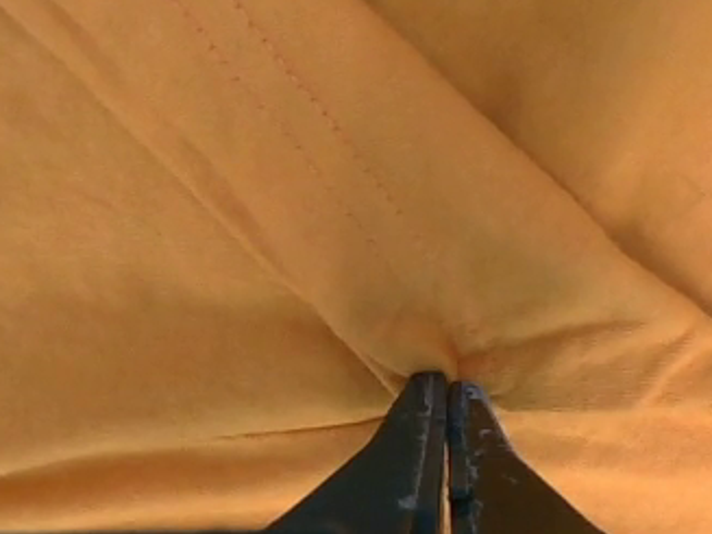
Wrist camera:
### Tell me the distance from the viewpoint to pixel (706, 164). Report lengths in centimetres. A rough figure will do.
14 centimetres

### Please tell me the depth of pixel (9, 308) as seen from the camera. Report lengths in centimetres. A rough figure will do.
14 centimetres

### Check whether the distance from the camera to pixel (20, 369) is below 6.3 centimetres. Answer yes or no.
no

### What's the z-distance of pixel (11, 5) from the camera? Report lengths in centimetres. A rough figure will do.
12 centimetres

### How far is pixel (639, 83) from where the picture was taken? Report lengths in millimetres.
131 millimetres

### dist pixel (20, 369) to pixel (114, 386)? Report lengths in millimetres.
15 millimetres

